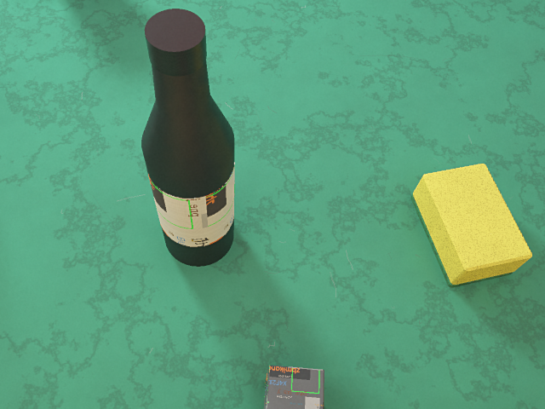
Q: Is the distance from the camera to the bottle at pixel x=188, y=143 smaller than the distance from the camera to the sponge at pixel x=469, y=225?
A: yes
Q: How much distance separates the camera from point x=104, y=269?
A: Roughly 44.5cm.
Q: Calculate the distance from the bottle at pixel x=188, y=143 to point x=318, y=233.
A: approx 19.4cm
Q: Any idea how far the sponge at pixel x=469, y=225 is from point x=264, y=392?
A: Estimated: 21.2cm.
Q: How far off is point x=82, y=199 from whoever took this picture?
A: Roughly 47.6cm.
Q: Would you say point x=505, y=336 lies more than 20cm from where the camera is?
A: yes
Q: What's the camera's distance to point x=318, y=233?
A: 47.5cm from the camera.
